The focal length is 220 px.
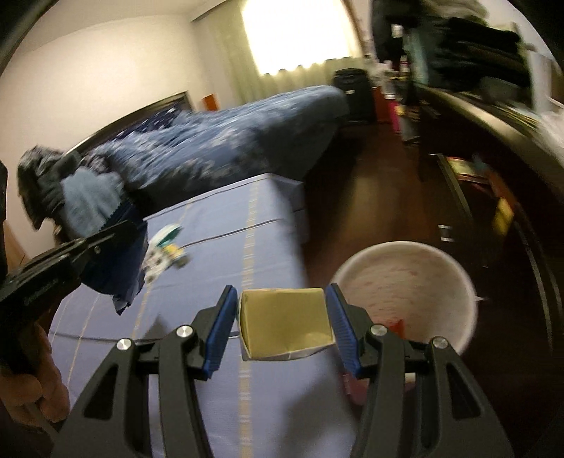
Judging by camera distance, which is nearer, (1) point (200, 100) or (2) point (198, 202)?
(2) point (198, 202)

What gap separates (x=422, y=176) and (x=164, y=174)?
1375mm

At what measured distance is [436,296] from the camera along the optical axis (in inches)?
11.96

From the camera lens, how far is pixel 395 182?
124.1cm

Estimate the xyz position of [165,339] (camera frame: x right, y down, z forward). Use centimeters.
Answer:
(-4.6, 4.1, 6.8)

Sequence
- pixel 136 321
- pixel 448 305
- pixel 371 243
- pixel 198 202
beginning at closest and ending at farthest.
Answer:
pixel 136 321, pixel 448 305, pixel 198 202, pixel 371 243

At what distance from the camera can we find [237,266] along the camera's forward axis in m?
0.262

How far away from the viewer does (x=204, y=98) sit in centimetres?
271.5

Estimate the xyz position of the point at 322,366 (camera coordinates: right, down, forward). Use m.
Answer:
(0.031, 0.107, 0.149)

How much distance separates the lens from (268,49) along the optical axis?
89.08 inches

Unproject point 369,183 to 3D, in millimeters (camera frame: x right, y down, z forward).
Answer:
(557, -325, 1298)

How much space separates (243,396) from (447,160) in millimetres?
894

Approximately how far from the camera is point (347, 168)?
152.6 centimetres

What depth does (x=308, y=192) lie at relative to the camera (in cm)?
137.6

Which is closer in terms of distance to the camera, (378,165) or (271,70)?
(378,165)

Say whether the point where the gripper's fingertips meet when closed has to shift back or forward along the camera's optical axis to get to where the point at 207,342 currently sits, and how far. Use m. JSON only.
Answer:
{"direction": "back", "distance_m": 0.056}

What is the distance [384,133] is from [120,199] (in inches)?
94.71

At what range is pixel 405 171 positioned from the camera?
130.4 centimetres

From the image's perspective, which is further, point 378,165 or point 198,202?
point 378,165

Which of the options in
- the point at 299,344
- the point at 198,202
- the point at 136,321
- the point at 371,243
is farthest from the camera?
the point at 371,243

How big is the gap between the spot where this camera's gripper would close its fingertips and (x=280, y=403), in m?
0.094

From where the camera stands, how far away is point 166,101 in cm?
217.7

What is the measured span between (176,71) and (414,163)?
323.3 cm

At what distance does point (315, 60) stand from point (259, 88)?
99.9 centimetres

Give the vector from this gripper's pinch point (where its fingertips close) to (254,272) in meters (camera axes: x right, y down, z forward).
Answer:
(-0.034, 0.008, 0.118)

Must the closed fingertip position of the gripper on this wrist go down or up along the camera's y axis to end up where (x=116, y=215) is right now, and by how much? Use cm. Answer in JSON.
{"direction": "up", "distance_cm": 5.1}

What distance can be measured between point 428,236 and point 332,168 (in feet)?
3.107
